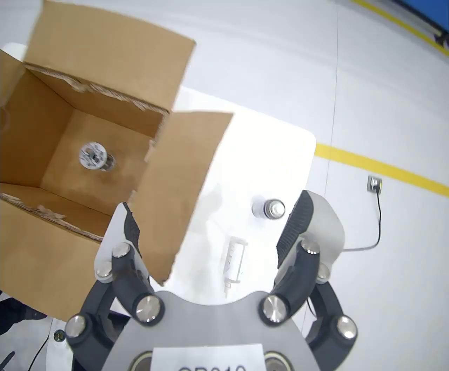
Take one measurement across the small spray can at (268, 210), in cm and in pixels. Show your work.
Actual size ~ 4.0 cm
Edges: (268, 199), (268, 218)
Size in pixels = 218 - 199 = 19 px
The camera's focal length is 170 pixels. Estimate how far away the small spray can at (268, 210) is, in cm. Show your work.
Distance from the camera = focal length * actual size / size in pixels = 170 * 4.0 / 19 = 35.8 cm
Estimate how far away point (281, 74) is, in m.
1.12
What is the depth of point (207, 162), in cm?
20.6
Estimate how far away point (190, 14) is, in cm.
112.9
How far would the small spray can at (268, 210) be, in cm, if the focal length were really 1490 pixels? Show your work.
Distance from the camera = focal length * actual size / size in pixels = 1490 * 4.0 / 19 = 313.7 cm
